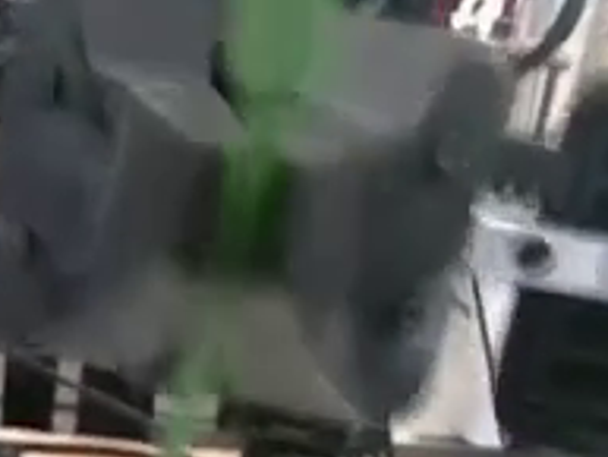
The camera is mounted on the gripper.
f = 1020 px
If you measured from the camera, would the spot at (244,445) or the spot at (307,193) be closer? The spot at (307,193)
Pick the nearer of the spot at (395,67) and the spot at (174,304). The spot at (174,304)
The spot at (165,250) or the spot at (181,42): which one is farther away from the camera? The spot at (181,42)
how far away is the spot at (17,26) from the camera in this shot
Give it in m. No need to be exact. 0.15 meters
